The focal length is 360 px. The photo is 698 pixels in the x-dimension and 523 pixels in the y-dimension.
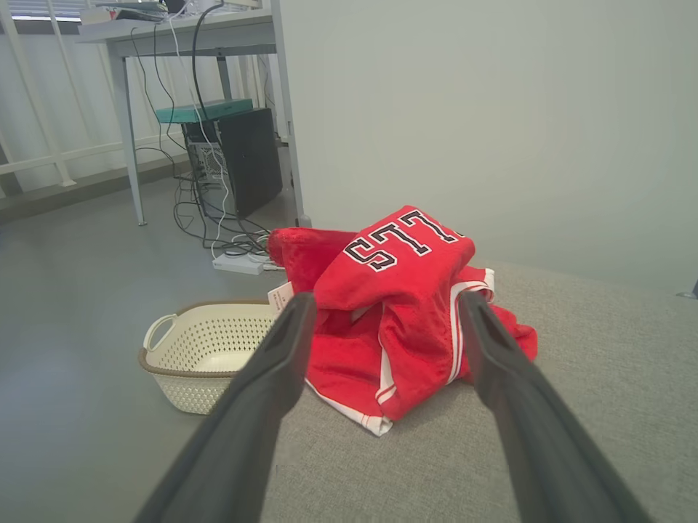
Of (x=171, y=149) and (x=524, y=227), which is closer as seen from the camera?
(x=524, y=227)

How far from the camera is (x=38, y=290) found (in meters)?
1.256

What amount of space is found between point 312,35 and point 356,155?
27.0cm

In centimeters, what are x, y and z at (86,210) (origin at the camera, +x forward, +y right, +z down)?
(201.0, -135.6, -26.6)

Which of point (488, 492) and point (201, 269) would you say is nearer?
point (488, 492)

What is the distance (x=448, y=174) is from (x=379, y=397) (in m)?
0.626

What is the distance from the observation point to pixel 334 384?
11.96 inches

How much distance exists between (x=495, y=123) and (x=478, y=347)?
0.728m

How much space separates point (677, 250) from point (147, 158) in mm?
2616

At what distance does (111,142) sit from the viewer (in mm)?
2191

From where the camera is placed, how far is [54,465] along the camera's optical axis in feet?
2.073

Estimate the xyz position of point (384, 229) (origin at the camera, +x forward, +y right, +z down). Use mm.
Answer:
(325, 34, -30)

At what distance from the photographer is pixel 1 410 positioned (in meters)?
0.765

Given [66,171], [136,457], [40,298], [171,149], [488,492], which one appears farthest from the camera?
[171,149]

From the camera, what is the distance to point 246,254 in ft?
4.473

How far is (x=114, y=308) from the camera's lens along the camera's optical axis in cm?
112.2

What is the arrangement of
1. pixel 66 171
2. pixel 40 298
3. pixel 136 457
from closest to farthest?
1. pixel 136 457
2. pixel 40 298
3. pixel 66 171

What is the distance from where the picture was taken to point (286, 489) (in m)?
0.250

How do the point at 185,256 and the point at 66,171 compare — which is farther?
the point at 66,171

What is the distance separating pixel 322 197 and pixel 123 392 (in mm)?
648

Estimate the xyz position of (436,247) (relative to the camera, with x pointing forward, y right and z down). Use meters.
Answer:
(0.295, 0.074, -0.012)

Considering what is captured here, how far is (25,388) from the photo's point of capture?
824mm

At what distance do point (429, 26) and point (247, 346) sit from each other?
794mm
